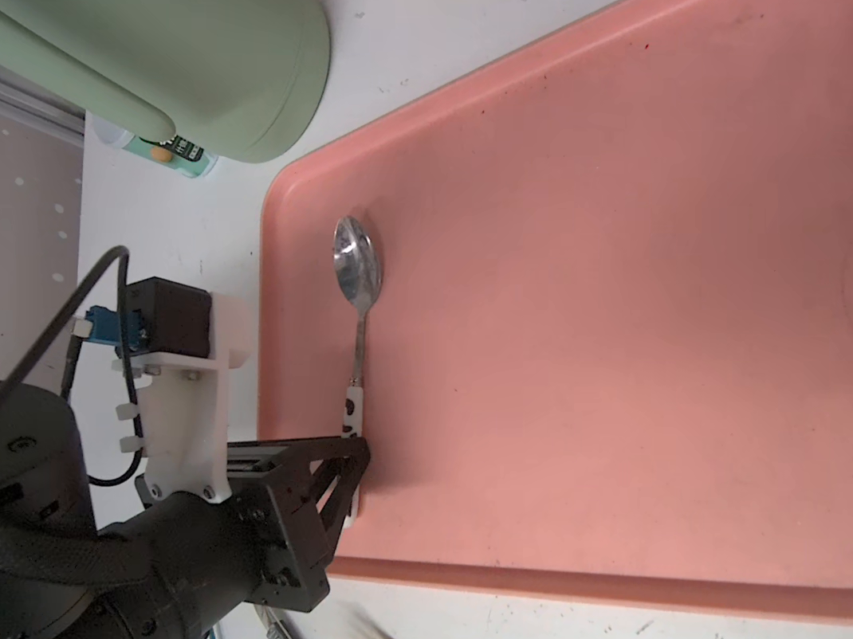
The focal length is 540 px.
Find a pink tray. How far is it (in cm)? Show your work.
Location: (654, 427)
Endpoints: (547, 36), (620, 601)
Apparent size = √((620 − 547)² + (601 − 36)²) = 570 px
Actual size ≈ 27.6 cm
Depth = focal length × actual size / apparent size = 540 × 27.6 / 570 = 26.1 cm
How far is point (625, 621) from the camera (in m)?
0.25
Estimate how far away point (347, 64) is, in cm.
38.1
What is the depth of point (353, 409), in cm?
34.0
